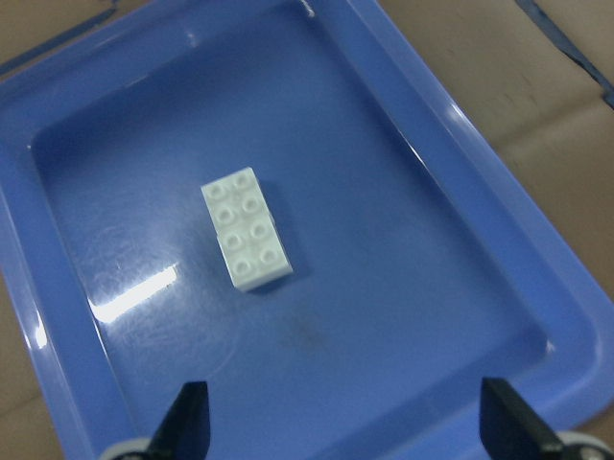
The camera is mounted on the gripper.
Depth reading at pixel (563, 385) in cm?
20.6 cm

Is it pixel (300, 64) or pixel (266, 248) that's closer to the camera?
Pixel (266, 248)

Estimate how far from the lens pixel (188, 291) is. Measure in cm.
26.4 cm

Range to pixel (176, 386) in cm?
24.9 cm

